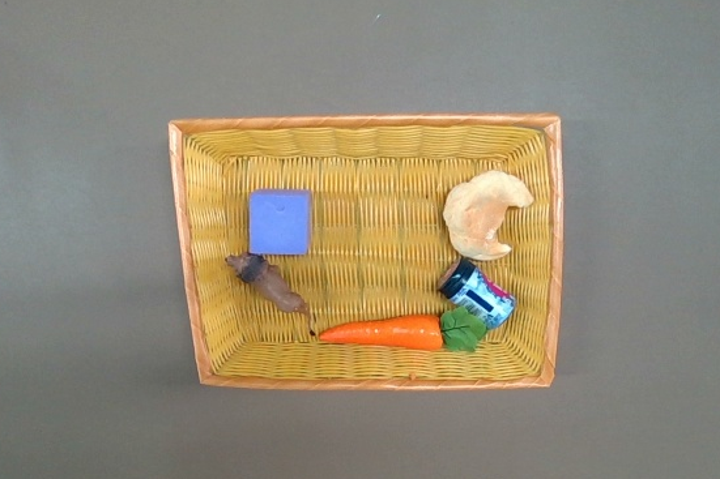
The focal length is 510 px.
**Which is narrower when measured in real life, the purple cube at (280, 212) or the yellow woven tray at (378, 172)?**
the purple cube

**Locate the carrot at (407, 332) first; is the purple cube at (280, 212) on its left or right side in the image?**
left

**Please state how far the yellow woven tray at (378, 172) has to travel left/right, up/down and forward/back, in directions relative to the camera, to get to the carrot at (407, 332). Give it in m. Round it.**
0.03 m right; 0.18 m down; 0.01 m forward

